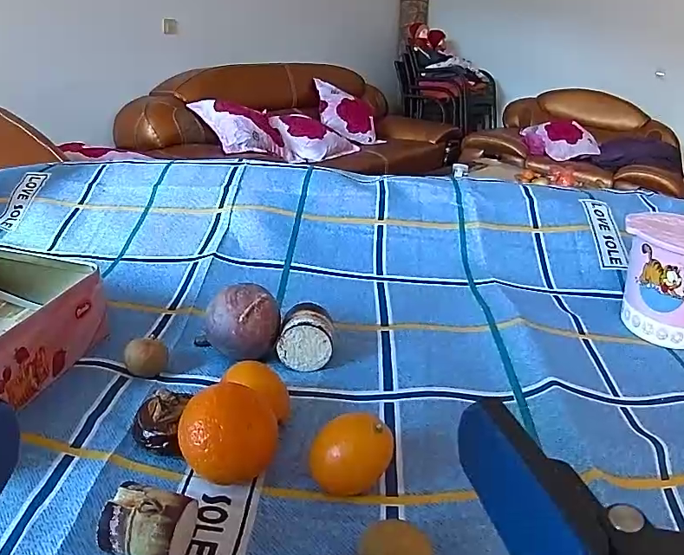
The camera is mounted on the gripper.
Work out how far the spot at pixel [416, 85] is from the camera's viewpoint.
3.93 metres from the camera.
For the log: distance between the spot at pixel [603, 156] and the spot at pixel [492, 121]?
I get 1.17 metres.
From the camera's point of view, is the spot at pixel [416, 504] more than 0.1 metres away?
Yes.
Quick one: depth of the spot at pixel [603, 156]?
Somewhere near 3.09 metres.
